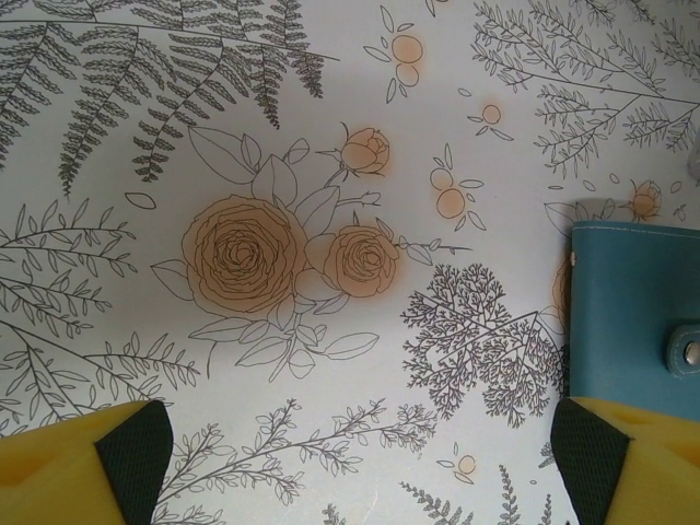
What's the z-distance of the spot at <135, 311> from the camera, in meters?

roughly 0.131 m

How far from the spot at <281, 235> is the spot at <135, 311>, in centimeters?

roughly 5.2 cm

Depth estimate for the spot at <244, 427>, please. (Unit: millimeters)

roughly 140 mm

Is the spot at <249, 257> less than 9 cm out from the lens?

no

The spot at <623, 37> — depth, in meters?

roughly 0.198 m

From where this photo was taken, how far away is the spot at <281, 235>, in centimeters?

roughly 14.6 cm

